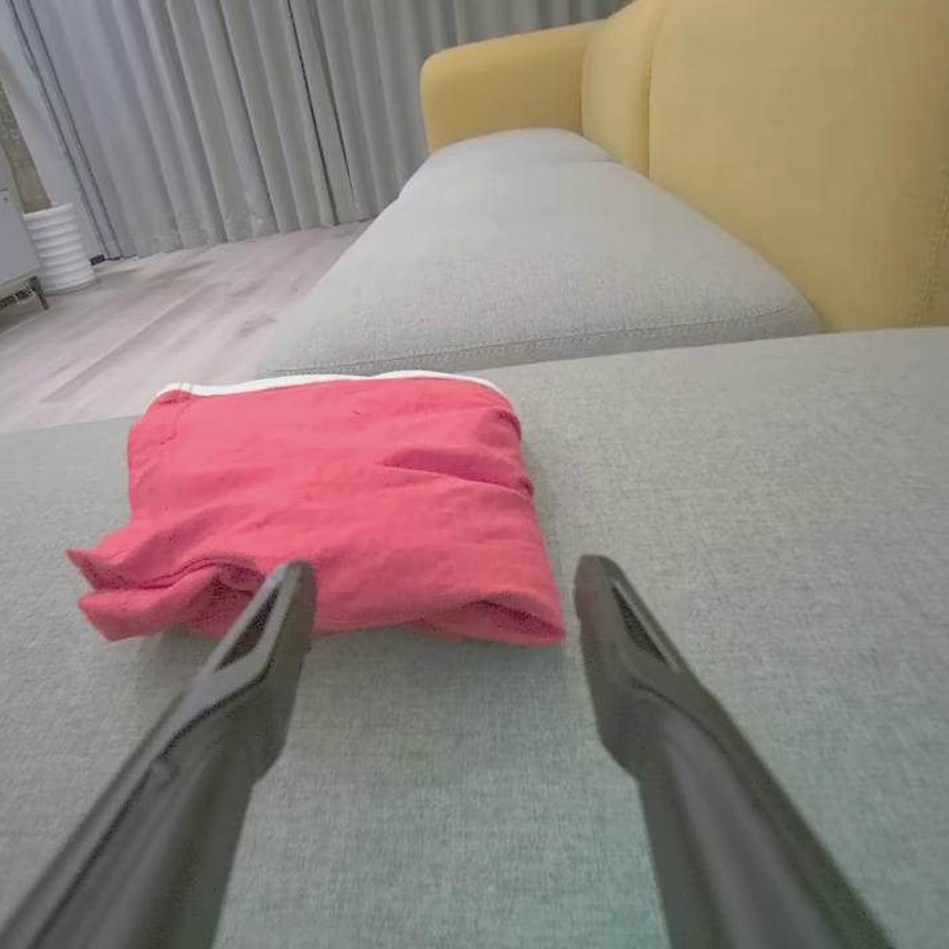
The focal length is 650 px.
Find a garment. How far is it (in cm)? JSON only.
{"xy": [344, 472], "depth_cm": 20.9}
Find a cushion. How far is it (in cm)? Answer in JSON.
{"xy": [936, 522], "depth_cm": 22.8}
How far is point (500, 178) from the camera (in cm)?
126.0
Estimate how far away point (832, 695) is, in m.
0.18
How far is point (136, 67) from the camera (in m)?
3.17
